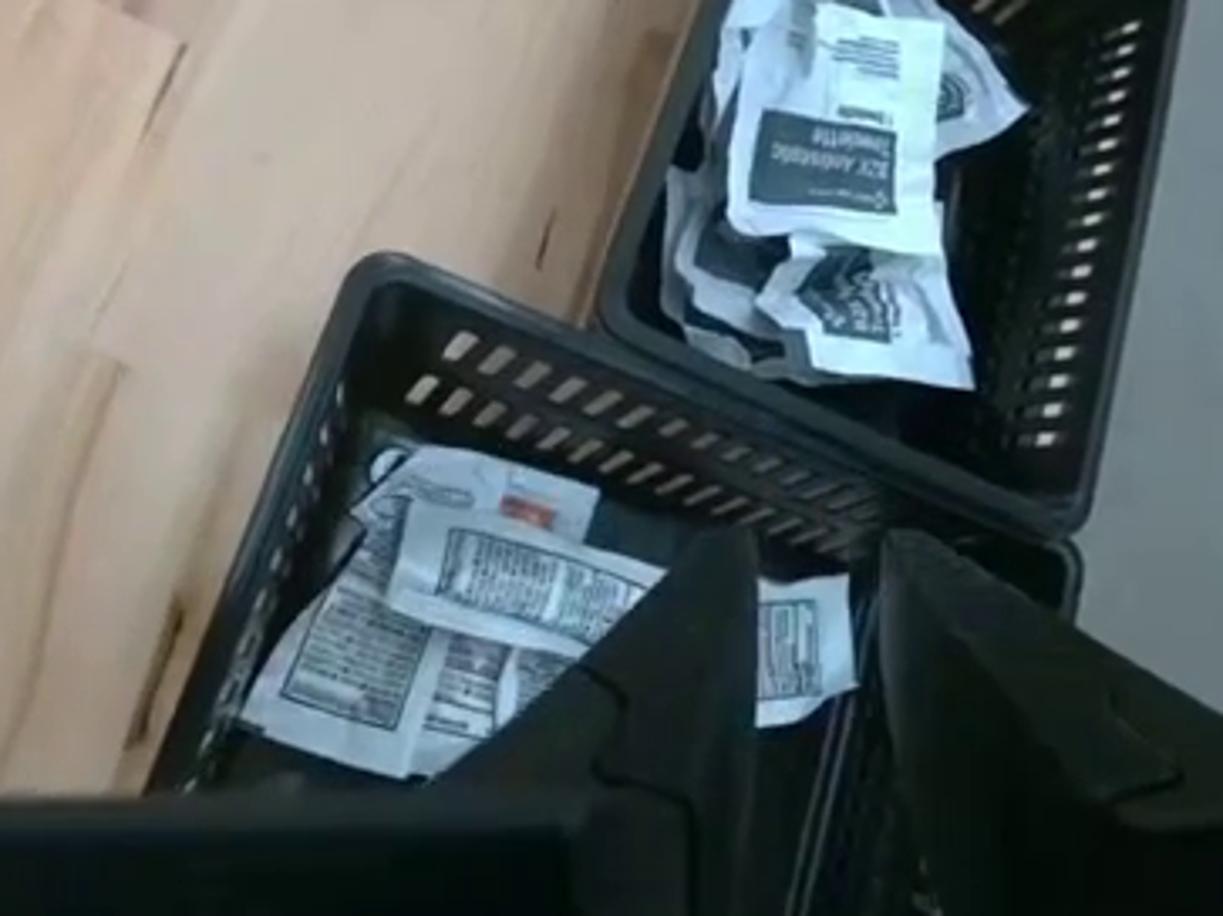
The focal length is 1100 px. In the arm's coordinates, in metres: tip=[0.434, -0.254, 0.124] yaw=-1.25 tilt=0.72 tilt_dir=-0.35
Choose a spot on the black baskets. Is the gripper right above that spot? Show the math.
Black baskets: pixel (1086, 180)
Where the gripper would land: (484, 575)
Offset right in the image ≈ 0.136 m
Offset up in the image ≈ 0.095 m
Image right, in the arm's axes = (cos(yaw), sin(yaw)) = (cos(-1.25), sin(-1.25)) = (0.315, -0.949)
Image up, in the arm's axes = (-sin(yaw), cos(yaw)) = (0.949, 0.315)
Move = offset right * image right + offset up * image up = 0.136 * (0.315, -0.949) + 0.095 * (0.949, 0.315) = (0.133, -0.099) m
New position = tip + move = (0.434, -0.254) + (0.133, -0.099) = (0.567, -0.353) m
Distance to move = sqrt(0.133^2 + (-0.099)^2) = 0.166 m
Lined up (within 0.02 m)? 0.166 >= 0.02, so no
